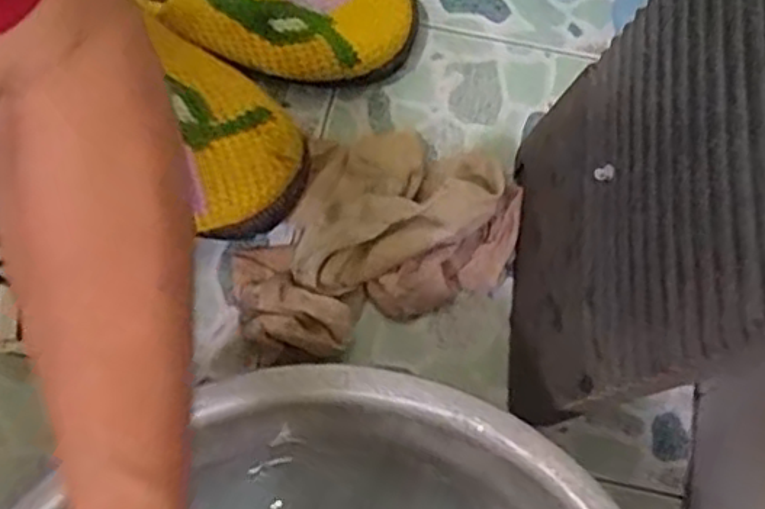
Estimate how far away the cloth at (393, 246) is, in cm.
54.5
